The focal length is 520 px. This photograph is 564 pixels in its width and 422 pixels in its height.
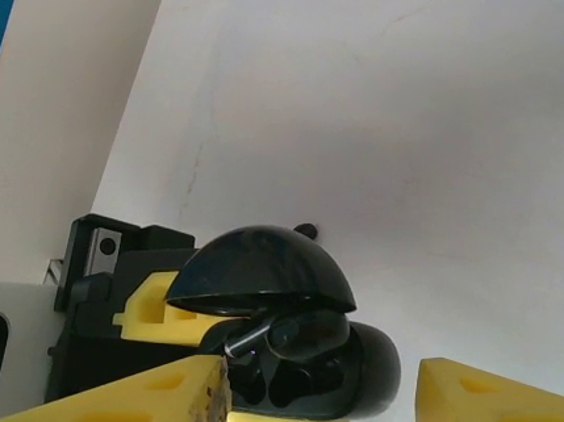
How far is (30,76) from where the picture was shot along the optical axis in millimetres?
612

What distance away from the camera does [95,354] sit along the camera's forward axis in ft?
0.539

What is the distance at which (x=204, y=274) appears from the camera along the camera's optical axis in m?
0.111

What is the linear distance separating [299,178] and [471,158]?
133 millimetres

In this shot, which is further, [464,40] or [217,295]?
[464,40]

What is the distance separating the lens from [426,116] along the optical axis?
29.3cm

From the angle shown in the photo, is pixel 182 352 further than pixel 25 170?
No

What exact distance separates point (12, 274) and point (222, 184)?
0.401 metres

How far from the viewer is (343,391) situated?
10.2cm

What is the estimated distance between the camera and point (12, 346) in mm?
162

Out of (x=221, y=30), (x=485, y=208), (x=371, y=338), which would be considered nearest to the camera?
(x=371, y=338)

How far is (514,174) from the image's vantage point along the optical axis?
248 mm

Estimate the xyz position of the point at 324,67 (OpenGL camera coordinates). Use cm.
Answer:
(3.0, 10.3, -36.6)

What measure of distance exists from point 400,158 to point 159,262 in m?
0.188

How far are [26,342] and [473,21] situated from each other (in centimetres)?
26.3

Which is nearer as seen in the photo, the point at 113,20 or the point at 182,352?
the point at 182,352

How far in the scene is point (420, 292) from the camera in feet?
0.914

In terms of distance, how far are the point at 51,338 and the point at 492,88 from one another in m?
0.233

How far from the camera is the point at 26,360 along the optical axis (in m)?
0.166

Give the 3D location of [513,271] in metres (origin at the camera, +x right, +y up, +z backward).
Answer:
(0.111, -0.029, -0.242)

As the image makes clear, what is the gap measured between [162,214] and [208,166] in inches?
3.23

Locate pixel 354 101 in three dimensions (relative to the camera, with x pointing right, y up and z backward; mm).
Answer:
(48, 72, -338)

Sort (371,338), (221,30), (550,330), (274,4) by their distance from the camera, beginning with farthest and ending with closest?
(221,30)
(274,4)
(550,330)
(371,338)
